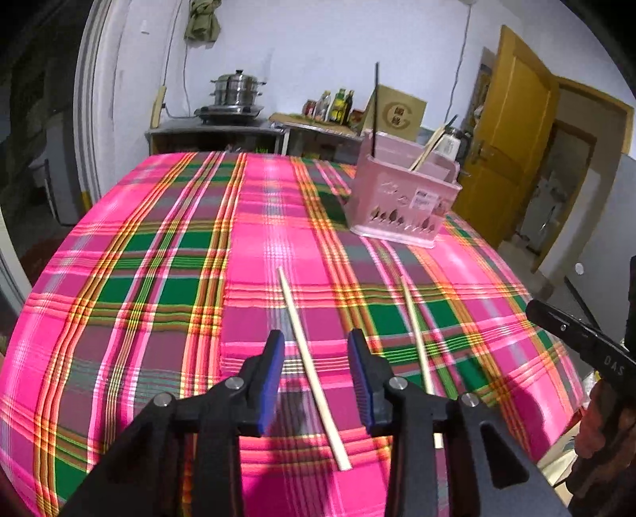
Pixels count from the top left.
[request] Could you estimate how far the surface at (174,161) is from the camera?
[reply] 455mm
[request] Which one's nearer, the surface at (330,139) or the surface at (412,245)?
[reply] The surface at (412,245)
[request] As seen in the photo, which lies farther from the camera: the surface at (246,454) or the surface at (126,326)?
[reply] The surface at (126,326)
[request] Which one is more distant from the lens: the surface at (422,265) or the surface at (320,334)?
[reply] The surface at (422,265)
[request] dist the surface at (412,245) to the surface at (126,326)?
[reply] 370mm
